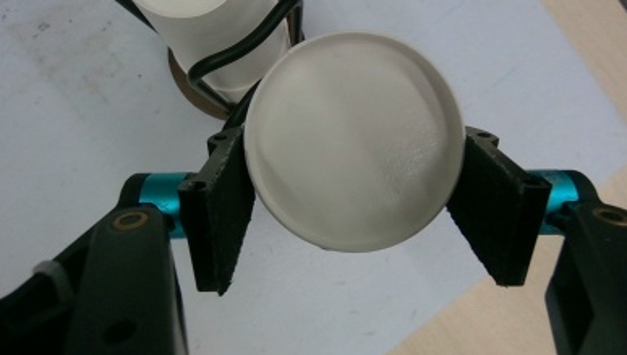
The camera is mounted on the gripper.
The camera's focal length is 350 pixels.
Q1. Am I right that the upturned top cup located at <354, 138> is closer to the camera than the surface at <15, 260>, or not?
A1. yes

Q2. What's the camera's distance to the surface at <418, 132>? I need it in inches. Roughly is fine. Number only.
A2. 4

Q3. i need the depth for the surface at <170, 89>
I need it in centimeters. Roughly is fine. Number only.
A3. 28

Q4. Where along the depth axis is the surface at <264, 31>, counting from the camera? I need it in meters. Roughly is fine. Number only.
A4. 0.15

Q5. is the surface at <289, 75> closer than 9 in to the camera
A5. yes

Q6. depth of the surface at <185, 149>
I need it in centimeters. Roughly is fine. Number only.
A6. 29

